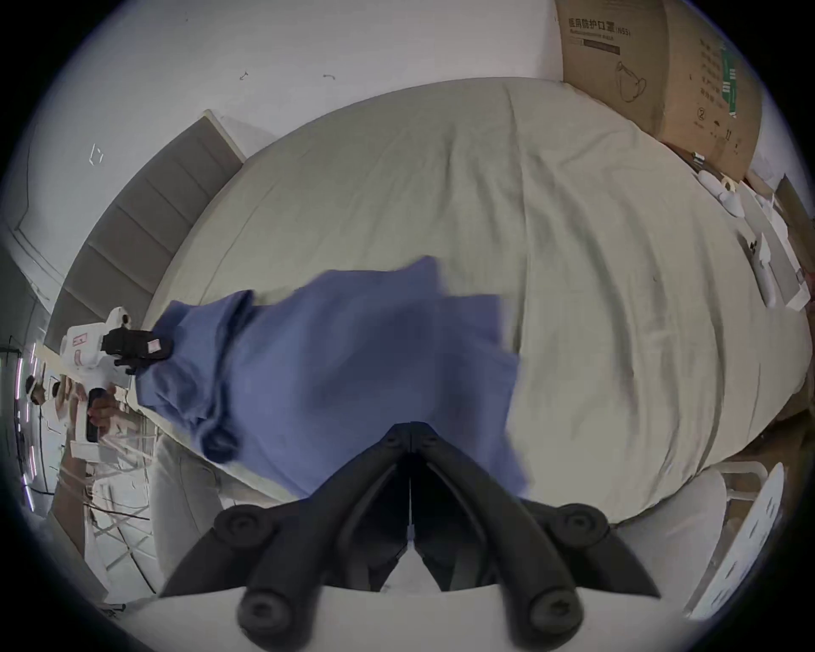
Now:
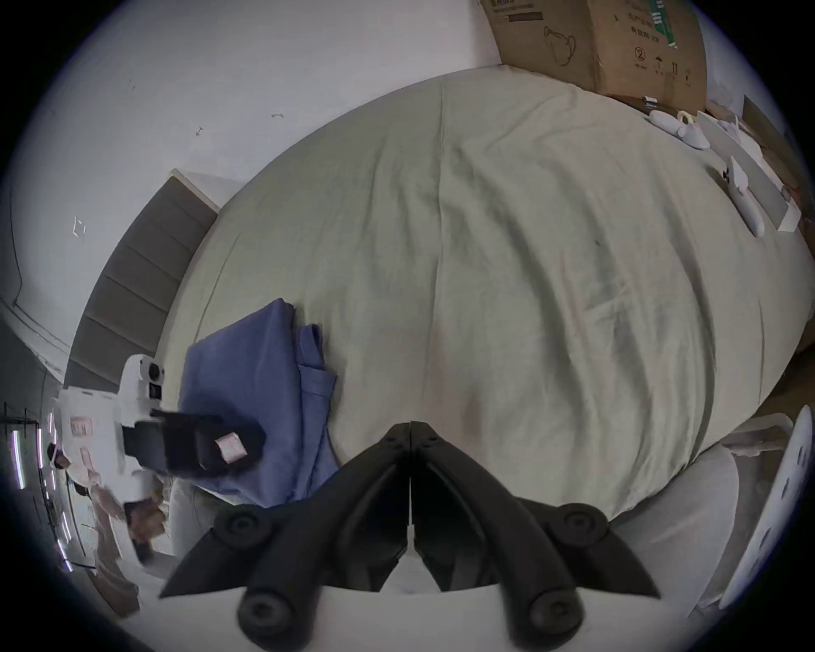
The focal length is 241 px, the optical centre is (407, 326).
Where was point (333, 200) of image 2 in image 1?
[398, 172]
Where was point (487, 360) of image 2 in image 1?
[569, 361]
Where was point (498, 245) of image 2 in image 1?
[579, 260]
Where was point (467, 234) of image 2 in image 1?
[552, 241]
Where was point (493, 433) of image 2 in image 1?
[569, 428]
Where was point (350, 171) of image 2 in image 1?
[416, 148]
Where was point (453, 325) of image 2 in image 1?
[540, 324]
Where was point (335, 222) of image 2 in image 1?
[403, 193]
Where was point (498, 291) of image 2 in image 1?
[579, 301]
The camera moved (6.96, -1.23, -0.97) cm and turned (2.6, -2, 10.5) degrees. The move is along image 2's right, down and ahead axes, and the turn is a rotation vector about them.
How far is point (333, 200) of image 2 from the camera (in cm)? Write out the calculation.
Match in image 1: (398, 172)
Lens distortion: too large to triangulate
Estimated depth ≈ 31.5 cm
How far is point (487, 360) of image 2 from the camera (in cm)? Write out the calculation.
Match in image 1: (569, 361)
Lens distortion: too large to triangulate
Estimated depth ≈ 14.7 cm
